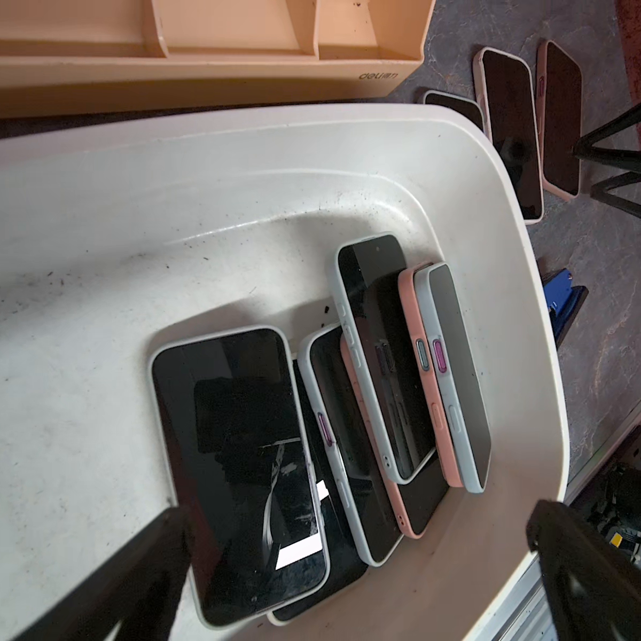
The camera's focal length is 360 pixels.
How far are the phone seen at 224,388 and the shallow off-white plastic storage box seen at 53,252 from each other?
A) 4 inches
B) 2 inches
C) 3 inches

A) 4 inches

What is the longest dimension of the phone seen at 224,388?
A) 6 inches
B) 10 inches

A) 6 inches

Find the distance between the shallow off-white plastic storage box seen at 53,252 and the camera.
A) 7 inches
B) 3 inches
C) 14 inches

A) 7 inches

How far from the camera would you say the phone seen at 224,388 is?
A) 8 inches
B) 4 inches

A) 8 inches

